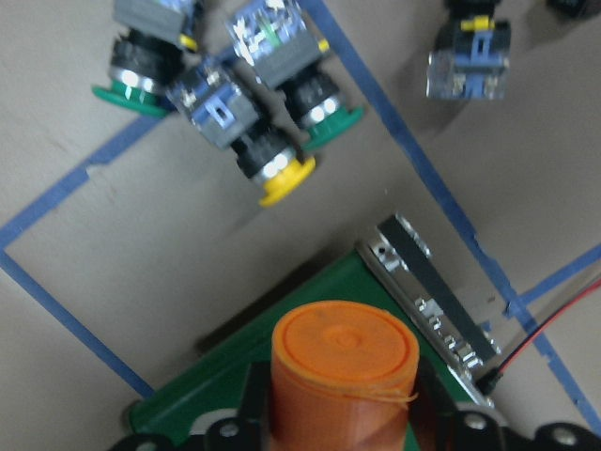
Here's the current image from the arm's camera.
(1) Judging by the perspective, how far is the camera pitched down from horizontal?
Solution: 72 degrees
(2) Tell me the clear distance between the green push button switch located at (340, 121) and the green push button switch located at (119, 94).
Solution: 7.0 centimeters
